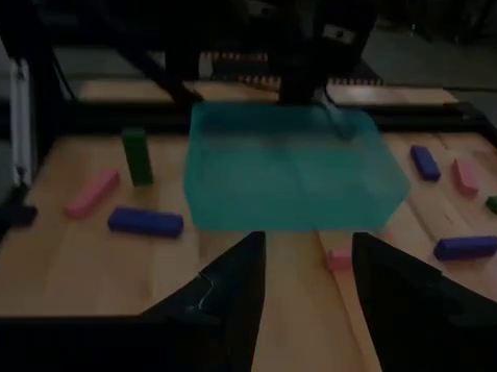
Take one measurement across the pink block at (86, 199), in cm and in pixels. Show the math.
Actual size ≈ 7.7 cm
Endpoints: (68, 217), (116, 171)
Apparent size = √((116 − 68)² + (217 − 171)²) = 66 px
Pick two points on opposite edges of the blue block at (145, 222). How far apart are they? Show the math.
Actual size ≈ 7.9 cm
Endpoints: (110, 218), (182, 227)
Apparent size = √((182 − 110)² + (227 − 218)²) = 73 px
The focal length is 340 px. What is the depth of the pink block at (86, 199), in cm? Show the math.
Depth = focal length × actual size ÷ apparent size = 340 × 7.7 ÷ 66 = 39.7 cm
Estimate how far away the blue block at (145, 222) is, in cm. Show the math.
Depth = focal length × actual size ÷ apparent size = 340 × 7.9 ÷ 73 = 36.8 cm
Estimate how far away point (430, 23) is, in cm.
411.4
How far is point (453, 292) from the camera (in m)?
0.066
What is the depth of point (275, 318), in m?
0.316
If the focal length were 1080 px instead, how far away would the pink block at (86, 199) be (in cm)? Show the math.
Depth = focal length × actual size ÷ apparent size = 1080 × 7.7 ÷ 66 = 126.0 cm
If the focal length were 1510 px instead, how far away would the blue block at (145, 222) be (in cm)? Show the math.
Depth = focal length × actual size ÷ apparent size = 1510 × 7.9 ÷ 73 = 163.4 cm
